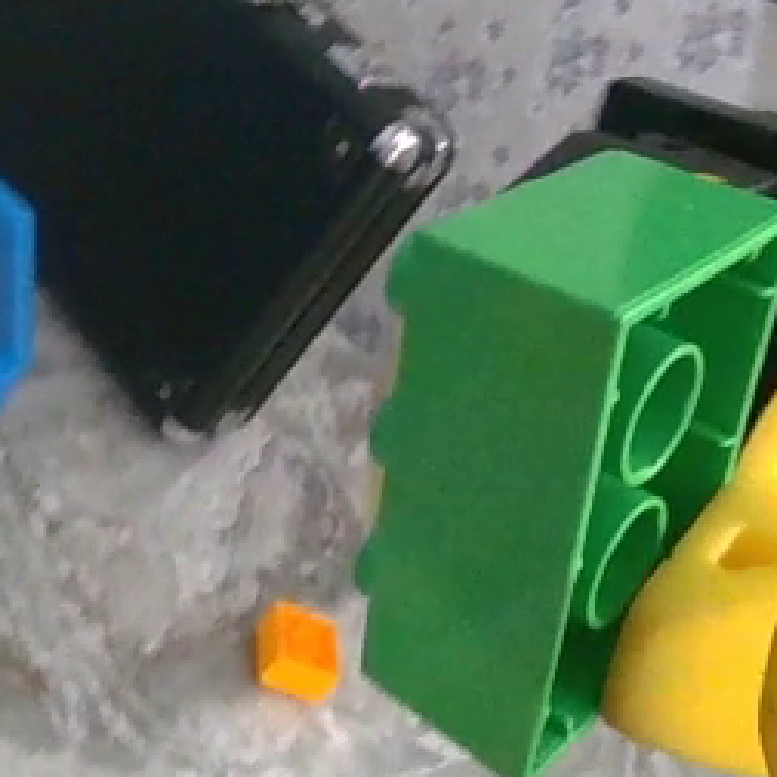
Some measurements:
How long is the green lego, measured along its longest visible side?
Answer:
56 millimetres
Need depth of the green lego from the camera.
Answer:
88 millimetres
